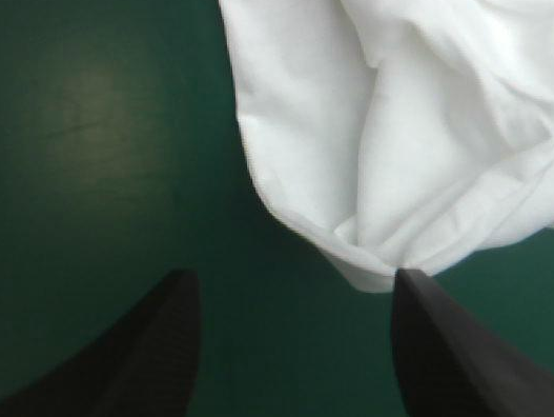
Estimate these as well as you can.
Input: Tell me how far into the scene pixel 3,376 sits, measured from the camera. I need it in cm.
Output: 22.5cm.
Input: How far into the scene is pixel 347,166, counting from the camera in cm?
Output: 18.5cm.
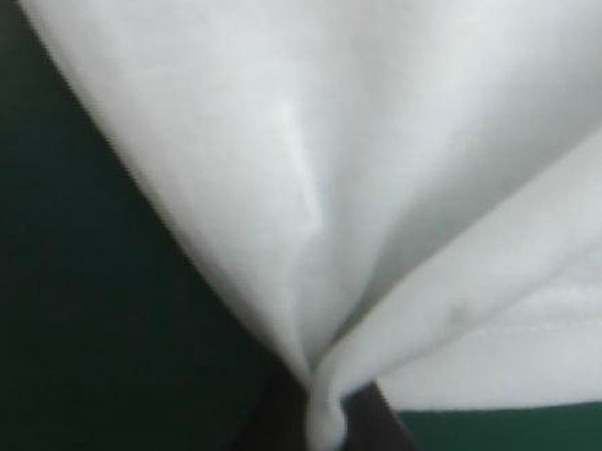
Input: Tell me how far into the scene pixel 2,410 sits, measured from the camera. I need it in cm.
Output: 12.1cm.
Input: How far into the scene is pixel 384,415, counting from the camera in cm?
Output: 9.5cm.
